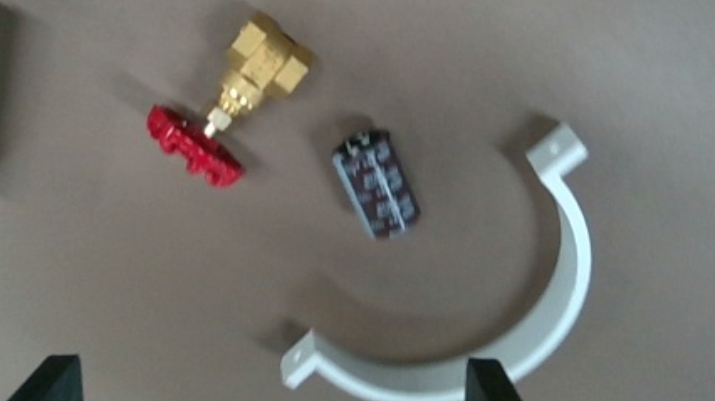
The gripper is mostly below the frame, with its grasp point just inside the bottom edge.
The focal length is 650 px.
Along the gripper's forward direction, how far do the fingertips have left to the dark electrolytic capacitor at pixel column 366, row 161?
roughly 0.142 m
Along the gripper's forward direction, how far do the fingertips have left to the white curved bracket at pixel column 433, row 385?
roughly 0.192 m
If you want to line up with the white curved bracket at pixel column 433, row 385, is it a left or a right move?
right
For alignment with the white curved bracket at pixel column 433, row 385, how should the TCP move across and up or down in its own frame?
right: 0.077 m, down: 0.087 m
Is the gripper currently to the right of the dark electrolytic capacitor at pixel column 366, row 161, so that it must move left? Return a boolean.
false
